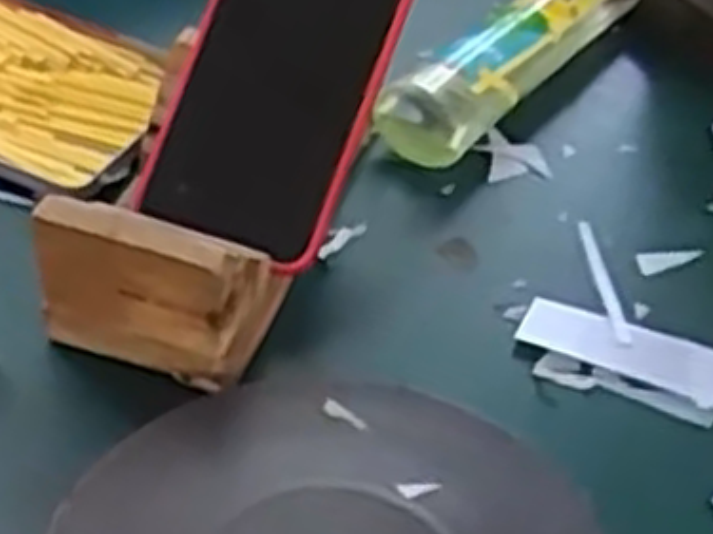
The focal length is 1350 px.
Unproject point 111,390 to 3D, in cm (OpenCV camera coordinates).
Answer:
(-9.8, 4.9, 53.2)

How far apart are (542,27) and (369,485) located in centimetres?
28.4

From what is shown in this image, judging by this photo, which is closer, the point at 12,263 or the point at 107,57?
the point at 12,263

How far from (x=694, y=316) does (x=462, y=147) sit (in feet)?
0.431

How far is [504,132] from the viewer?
65.5 centimetres

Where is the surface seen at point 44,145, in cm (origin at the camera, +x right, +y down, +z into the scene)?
(-14.6, -5.7, 62.6)

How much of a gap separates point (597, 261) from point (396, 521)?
181 millimetres

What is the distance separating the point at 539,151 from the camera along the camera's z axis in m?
0.652

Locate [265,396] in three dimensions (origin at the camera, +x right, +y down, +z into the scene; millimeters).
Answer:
(-35, 50, 514)

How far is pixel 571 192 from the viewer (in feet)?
2.097

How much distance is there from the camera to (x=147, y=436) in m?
0.489

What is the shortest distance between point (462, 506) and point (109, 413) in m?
0.142

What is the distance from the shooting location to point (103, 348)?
53.4cm

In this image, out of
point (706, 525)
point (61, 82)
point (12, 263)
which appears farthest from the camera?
point (61, 82)

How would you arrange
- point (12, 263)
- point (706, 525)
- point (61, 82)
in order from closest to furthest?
point (706, 525) < point (12, 263) < point (61, 82)

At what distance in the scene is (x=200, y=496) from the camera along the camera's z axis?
46.7 cm

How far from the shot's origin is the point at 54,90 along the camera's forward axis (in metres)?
0.654

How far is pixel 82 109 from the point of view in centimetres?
64.9

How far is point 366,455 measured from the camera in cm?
49.1

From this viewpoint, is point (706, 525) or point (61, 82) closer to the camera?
point (706, 525)

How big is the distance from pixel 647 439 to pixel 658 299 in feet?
0.263

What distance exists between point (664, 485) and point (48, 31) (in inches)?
14.81
